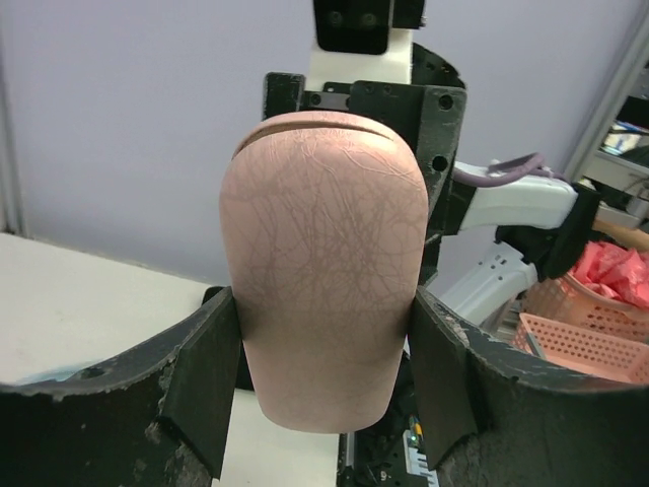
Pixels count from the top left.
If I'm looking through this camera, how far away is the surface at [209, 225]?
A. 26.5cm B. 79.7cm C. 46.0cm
B. 79.7cm
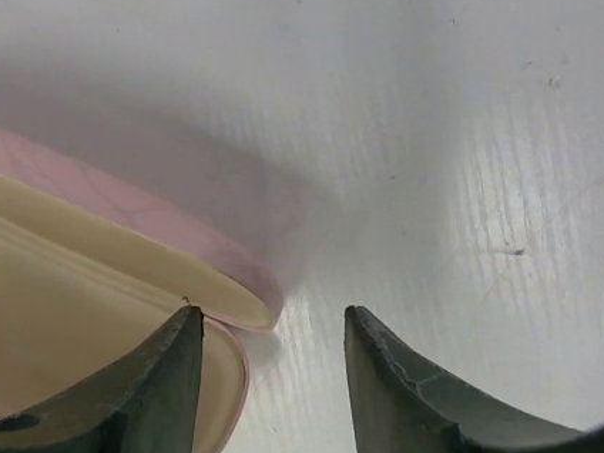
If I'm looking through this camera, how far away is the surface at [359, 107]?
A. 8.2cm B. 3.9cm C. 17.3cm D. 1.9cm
C. 17.3cm
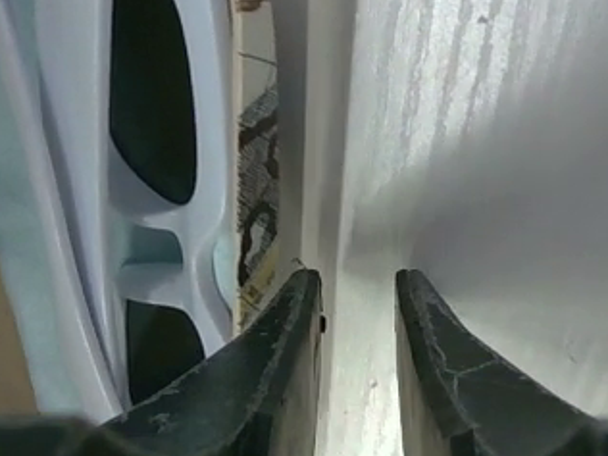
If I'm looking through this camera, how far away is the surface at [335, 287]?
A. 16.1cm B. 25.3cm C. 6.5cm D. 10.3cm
A. 16.1cm
